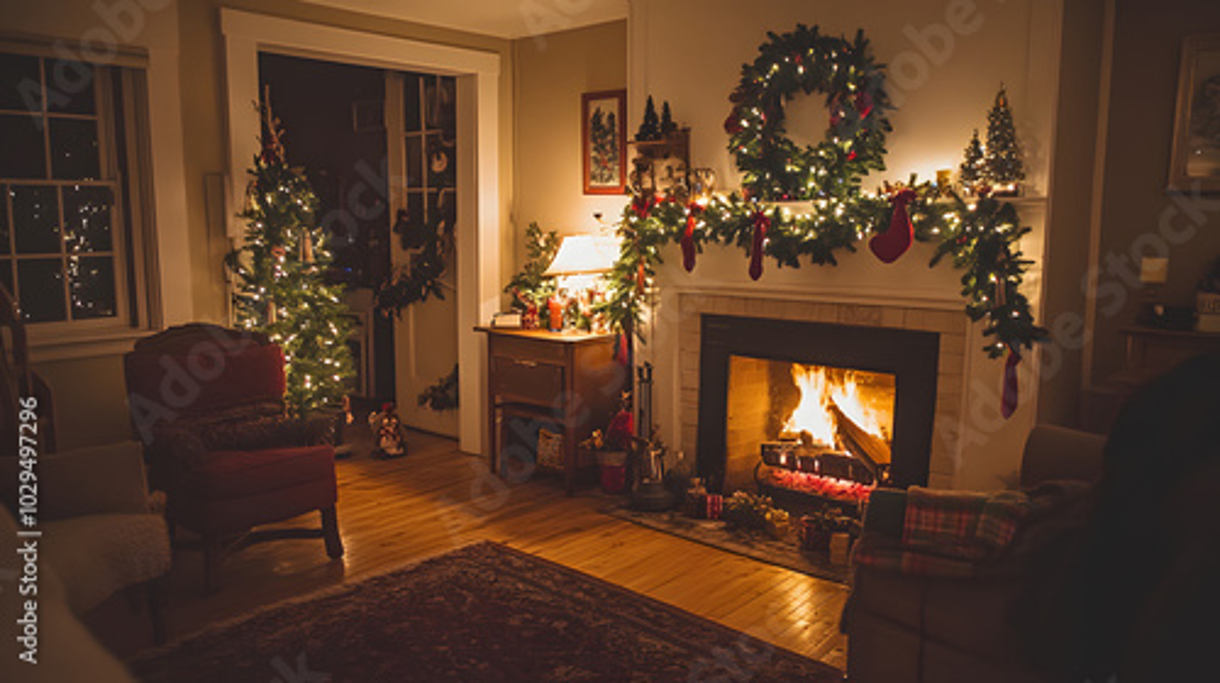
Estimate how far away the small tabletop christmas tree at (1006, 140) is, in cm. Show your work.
Edges: (1003, 85), (1016, 183)
Actual span: about 40.1 cm
Span in the image = sqrt((1016 - 1003)^2 + (183 - 85)^2) = 99 px
Focal length: about 840 px
Distance from the camera = focal length * actual span / span in the image = 840 * 40.1 / 99 = 340.2 cm
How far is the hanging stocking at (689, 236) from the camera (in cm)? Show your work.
Edges: (688, 210), (689, 273)
Actual span: about 32.8 cm
Span in the image = sqrt((689 - 688)^2 + (273 - 210)^2) = 63 px
Distance from the camera = focal length * actual span / span in the image = 840 * 32.8 / 63 = 437.3 cm
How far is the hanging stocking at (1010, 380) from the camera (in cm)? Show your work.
Edges: (1012, 350), (1008, 419)
Actual span: about 28.2 cm
Span in the image = sqrt((1012 - 1008)^2 + (419 - 350)^2) = 69 px
Distance from the camera = focal length * actual span / span in the image = 840 * 28.2 / 69 = 343.3 cm
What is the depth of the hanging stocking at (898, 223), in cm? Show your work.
Edges: (914, 192), (878, 260)
Actual span: about 33.1 cm
Span in the image = sqrt((914 - 878)^2 + (260 - 192)^2) = 77 px
Distance from the camera = focal length * actual span / span in the image = 840 * 33.1 / 77 = 361.1 cm
